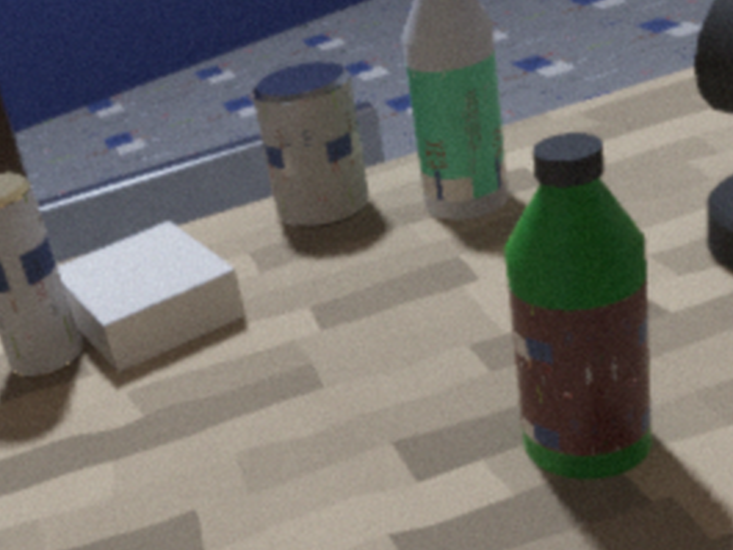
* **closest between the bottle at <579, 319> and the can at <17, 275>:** bottle
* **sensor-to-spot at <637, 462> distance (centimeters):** 59
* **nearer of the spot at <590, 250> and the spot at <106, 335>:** spot at <590, 250>
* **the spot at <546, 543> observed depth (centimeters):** 55
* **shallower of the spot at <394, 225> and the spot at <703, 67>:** spot at <703, 67>
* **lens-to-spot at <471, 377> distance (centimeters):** 68
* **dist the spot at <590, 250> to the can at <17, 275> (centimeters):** 36
